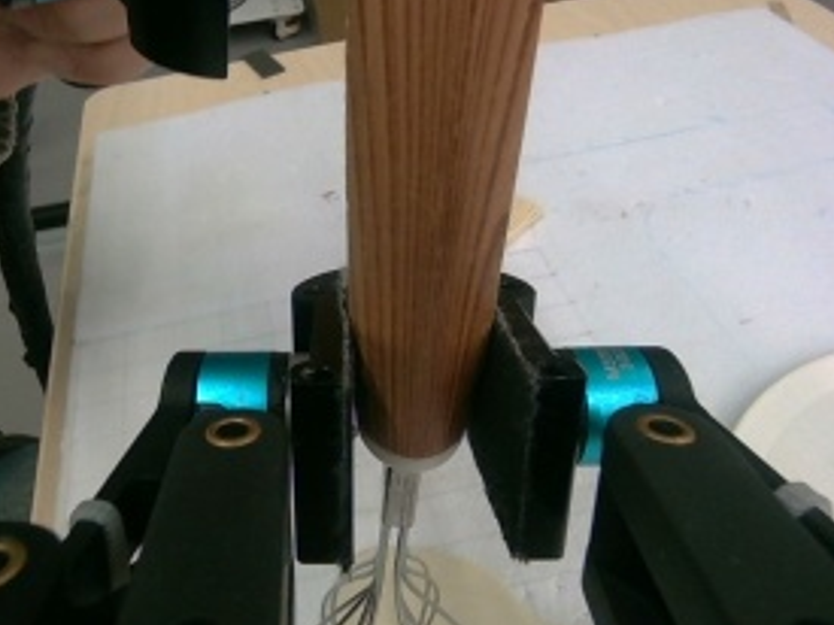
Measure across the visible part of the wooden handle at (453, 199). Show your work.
Physical span ≈ 2.0 cm
Edges: (349, 196), (510, 201)
Apparent span = √((510 - 349)² + (201 - 196)²) = 161 px
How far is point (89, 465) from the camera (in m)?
0.278
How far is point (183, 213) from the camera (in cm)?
38.9
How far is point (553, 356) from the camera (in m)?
0.080
